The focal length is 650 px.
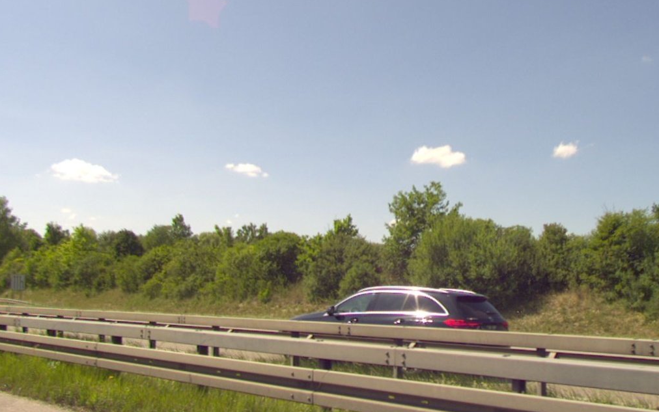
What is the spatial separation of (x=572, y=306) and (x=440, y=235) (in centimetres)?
882

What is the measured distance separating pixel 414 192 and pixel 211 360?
33.2 m

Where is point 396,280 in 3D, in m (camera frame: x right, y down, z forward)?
(4.60, 4.90, 43.53)

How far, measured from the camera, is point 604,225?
3291cm

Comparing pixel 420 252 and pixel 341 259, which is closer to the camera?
pixel 420 252

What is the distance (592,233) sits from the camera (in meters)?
33.3

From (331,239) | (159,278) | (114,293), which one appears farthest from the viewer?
(114,293)

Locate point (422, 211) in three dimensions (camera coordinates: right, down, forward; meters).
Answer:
(6.05, 0.39, 42.00)

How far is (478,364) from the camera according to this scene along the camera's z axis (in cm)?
763

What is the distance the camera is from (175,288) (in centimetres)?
5930

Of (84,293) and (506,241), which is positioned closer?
(506,241)

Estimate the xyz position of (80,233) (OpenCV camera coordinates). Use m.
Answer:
(-28.92, 3.36, 78.77)

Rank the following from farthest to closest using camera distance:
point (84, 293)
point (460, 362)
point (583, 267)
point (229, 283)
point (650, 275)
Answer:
point (84, 293)
point (229, 283)
point (583, 267)
point (650, 275)
point (460, 362)

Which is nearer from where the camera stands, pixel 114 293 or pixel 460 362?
pixel 460 362

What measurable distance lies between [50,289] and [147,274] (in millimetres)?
22970

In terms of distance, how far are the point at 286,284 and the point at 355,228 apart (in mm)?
6795

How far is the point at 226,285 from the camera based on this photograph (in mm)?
53301

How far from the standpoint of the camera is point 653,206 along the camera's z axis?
3138 cm

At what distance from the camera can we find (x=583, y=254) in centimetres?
3320

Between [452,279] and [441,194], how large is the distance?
27.8 ft

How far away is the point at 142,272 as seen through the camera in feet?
209

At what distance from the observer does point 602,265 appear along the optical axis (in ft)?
104

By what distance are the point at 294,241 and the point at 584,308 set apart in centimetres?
2523
